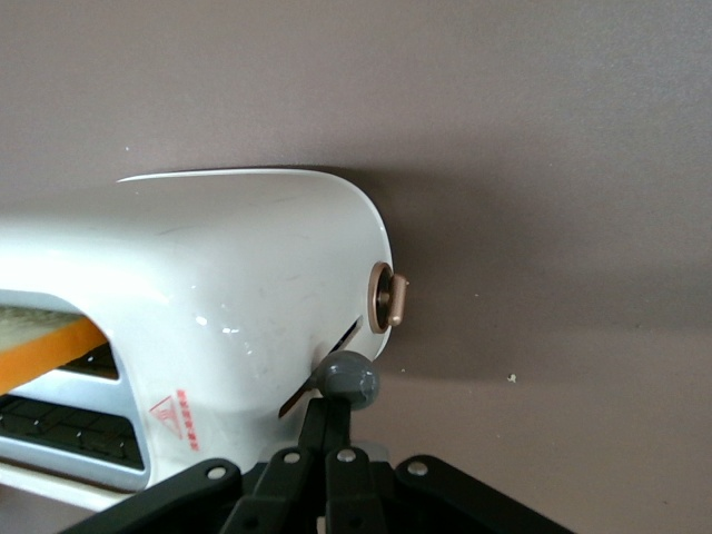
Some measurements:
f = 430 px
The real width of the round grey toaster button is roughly 0.9 inches.
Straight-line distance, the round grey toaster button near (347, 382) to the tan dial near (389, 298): 3.6 inches.
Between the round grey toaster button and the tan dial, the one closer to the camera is the round grey toaster button.
